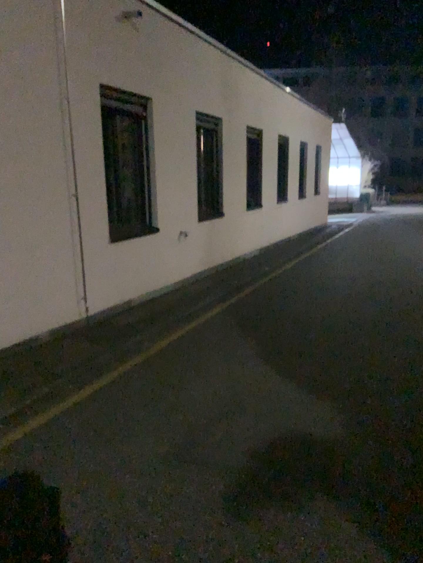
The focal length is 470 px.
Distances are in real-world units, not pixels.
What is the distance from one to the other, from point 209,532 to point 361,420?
139 cm

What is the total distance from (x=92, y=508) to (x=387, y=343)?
313 cm

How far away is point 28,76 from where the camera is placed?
4109mm

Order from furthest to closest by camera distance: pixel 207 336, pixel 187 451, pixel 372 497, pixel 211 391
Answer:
pixel 207 336, pixel 211 391, pixel 187 451, pixel 372 497

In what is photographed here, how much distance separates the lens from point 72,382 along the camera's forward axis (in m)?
3.76

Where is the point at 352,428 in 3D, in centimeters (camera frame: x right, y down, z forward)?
(89, 96, 294)

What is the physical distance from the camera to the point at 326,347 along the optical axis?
438 centimetres

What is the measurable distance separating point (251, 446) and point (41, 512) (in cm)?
117

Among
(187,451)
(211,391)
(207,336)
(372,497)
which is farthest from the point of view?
(207,336)

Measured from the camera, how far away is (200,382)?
375 centimetres

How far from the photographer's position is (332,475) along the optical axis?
2473mm

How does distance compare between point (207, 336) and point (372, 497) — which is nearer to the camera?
point (372, 497)

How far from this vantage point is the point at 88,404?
339cm

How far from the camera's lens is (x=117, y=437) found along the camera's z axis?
2916mm

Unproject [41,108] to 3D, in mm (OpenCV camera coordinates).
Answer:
(-1538, -1530, 4293)

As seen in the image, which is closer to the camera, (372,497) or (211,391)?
(372,497)

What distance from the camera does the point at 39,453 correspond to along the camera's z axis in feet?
9.09

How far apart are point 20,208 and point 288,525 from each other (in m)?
3.35

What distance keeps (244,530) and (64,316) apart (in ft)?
10.6

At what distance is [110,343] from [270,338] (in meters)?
1.60

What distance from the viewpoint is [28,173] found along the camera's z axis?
13.8ft

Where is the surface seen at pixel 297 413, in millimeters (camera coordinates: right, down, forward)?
(584, 932, 3170)
